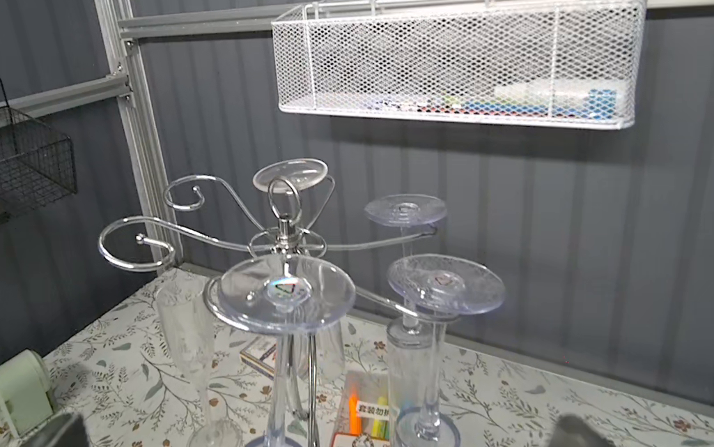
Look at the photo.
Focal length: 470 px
how far away is the spot at (694,261) from the camera in this shot
[a] 58.3 centimeters [b] 124.4 centimeters
Answer: [a] 58.3 centimeters
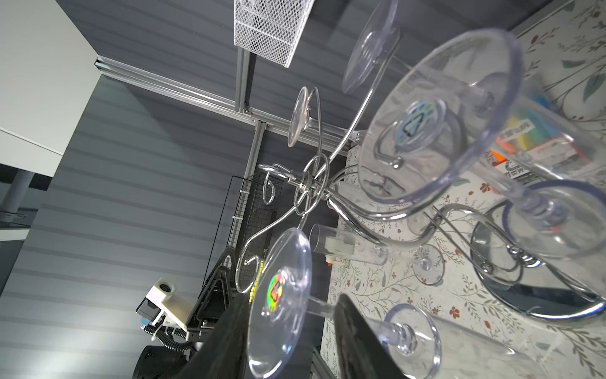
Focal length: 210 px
how far away is the spot at (147,263) from the camera in this shot
[a] 15.6 centimeters [b] 32.4 centimeters [c] 67.2 centimeters
Answer: [c] 67.2 centimeters
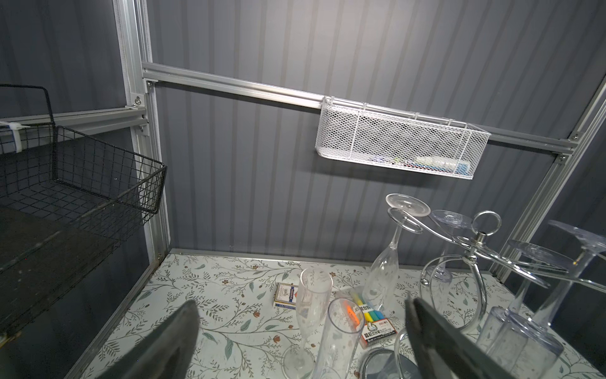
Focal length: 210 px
how far away is the spot at (204,70) from the camera in this shot
[a] 92.1 centimeters [b] 50.8 centimeters [c] 167.0 centimeters
Answer: [b] 50.8 centimeters
